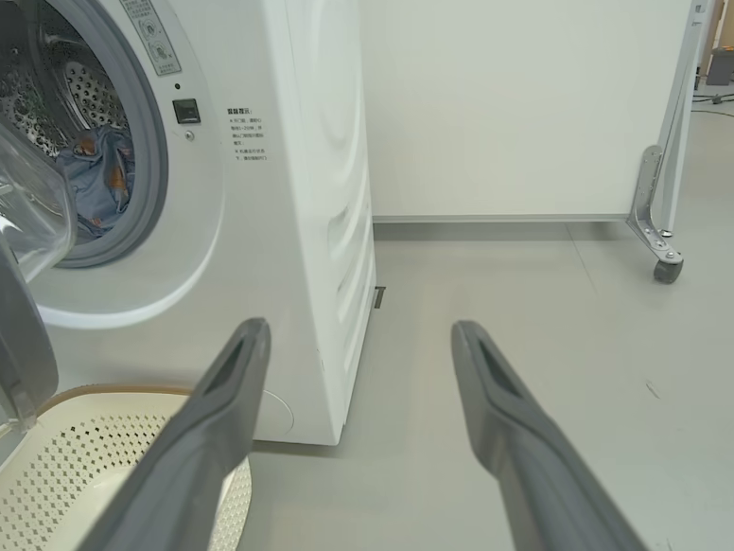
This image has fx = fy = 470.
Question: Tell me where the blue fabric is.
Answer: Inside the washing machine drum.

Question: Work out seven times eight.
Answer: Seven times eight is 56.

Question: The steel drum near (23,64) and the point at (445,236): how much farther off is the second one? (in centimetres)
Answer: 51.7 cm

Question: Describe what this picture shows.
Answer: Two grey gripper fingers point toward a pale floor, with an open white front-loading washing machine holding blue fabric, a cream perforated basket and a white panel on a wheeled stand.

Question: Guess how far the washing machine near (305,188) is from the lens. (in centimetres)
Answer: 45.8 cm

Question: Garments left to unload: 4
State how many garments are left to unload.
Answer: There are 4 garments left to unload.

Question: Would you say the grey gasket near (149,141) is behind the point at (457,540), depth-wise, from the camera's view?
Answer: No

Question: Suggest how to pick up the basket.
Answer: Grip it by the rim.

